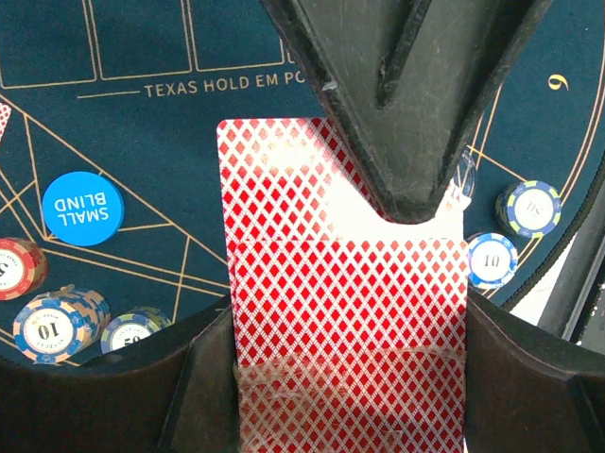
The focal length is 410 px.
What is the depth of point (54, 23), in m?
0.266
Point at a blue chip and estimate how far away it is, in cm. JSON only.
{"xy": [491, 249], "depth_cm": 28.7}
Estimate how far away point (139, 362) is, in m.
0.070
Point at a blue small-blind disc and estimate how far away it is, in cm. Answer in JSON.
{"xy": [82, 200], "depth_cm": 26.9}
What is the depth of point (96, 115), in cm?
27.2
